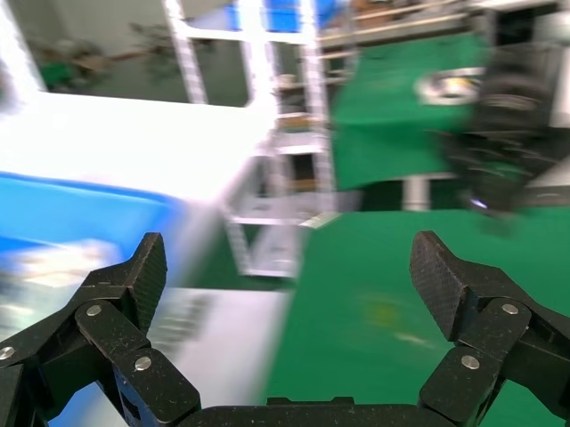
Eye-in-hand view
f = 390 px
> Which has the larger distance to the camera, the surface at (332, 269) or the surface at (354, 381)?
surface at (332, 269)
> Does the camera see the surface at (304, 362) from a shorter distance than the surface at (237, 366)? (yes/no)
yes
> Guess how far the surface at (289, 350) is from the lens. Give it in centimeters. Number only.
58.1
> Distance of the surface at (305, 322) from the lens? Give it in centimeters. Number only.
62.2
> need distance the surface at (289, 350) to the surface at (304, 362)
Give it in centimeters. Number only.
3.2
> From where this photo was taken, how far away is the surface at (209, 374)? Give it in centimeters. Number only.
68.9
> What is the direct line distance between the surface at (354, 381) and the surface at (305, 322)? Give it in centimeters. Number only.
12.7
